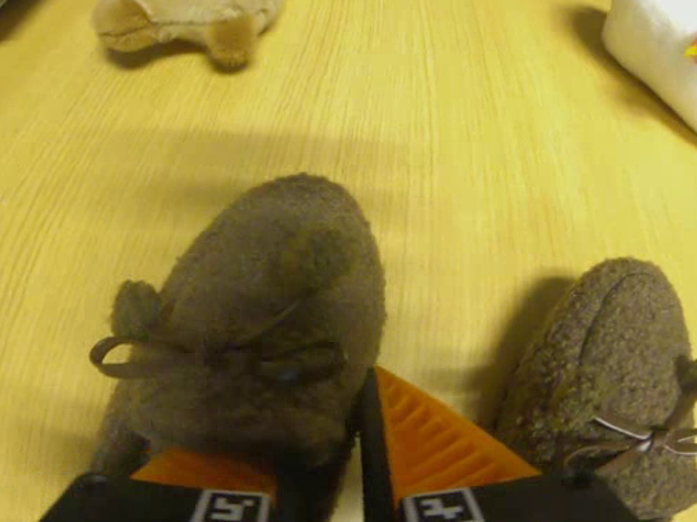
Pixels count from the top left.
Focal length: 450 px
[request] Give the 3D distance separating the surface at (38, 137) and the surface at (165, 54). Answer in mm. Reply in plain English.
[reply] A string stretched from the surface at (38, 137) to the surface at (165, 54) would measure 113 millimetres.
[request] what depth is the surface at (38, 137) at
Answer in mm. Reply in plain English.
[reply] From the viewpoint of this photo, the surface at (38, 137) is 234 millimetres away.
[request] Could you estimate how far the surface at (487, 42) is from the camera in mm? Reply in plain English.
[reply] By my estimate, the surface at (487, 42) is 305 millimetres from the camera.
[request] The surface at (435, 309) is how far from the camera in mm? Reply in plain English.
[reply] In this image, the depth of the surface at (435, 309) is roughly 208 millimetres.
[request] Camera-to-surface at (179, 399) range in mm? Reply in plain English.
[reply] The surface at (179, 399) appears at a camera distance of 113 millimetres.
